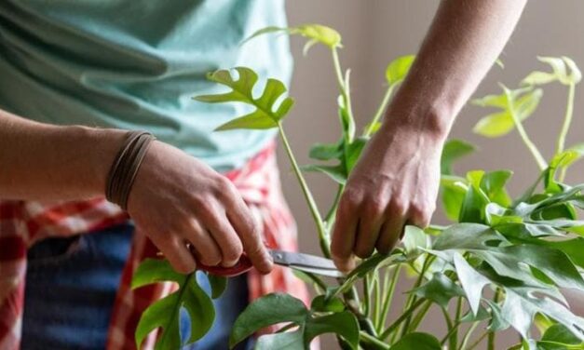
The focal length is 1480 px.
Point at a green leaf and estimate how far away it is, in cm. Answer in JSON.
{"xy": [247, 97], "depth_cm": 130.8}
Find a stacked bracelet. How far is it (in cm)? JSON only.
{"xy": [127, 167], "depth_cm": 124.9}
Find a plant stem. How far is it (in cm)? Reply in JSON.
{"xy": [307, 195], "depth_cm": 131.9}
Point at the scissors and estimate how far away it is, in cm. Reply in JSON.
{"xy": [278, 260], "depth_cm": 128.9}
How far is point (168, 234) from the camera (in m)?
1.233
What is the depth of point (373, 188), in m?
1.218
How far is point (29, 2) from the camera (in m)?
1.456
